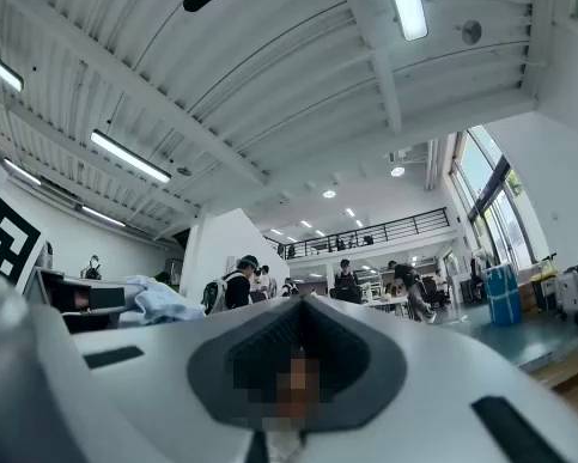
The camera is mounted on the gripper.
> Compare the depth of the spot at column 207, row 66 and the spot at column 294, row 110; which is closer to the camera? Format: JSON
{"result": "spot at column 207, row 66"}
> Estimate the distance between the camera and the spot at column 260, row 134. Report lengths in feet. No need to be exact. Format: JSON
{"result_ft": 6}
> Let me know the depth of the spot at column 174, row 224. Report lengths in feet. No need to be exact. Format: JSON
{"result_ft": 14}
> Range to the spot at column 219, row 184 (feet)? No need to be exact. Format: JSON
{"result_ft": 10}
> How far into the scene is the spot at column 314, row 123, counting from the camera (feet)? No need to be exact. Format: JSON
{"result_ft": 6}
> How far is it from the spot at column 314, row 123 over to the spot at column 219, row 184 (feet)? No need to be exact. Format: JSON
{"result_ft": 6}
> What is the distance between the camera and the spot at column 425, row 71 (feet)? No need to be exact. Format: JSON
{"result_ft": 3}
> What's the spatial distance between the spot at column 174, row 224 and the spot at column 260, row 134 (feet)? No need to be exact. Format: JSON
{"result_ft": 12}
